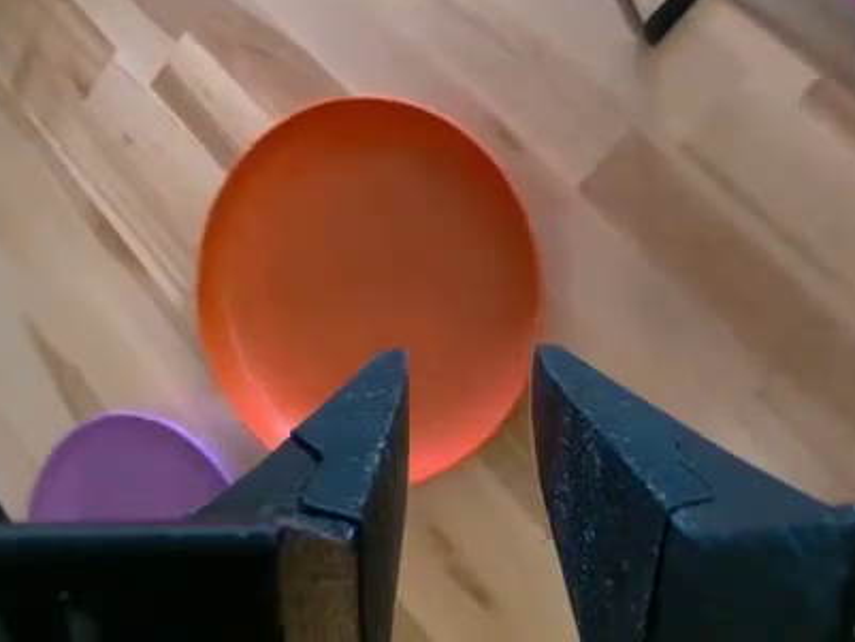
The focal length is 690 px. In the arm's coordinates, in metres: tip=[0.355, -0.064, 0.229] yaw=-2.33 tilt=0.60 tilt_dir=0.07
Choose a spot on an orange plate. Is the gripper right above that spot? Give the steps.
Orange plate: at (365, 280)
Spot straight below the gripper: (661, 312)
Offset right in the picture ≈ -0.151 m
Offset up in the picture ≈ 0.015 m
Picture right, in the arm's axes = (cos(yaw), sin(yaw)) = (cos(-2.33), sin(-2.33)) = (-0.688, -0.725)
Picture up, in the arm's axes = (-sin(yaw), cos(yaw)) = (0.725, -0.688)
Move = offset right × picture right + offset up × picture up = -0.151 × (-0.688, -0.725) + 0.015 × (0.725, -0.688) = (0.115, 0.099) m
New position = tip + move = (0.355, -0.064) + (0.115, 0.099) = (0.470, 0.035) m
Distance to move = √(0.115² + 0.099²) = 0.152 m
Lined up (within 0.02 m)? 0.152 ≥ 0.02, so no
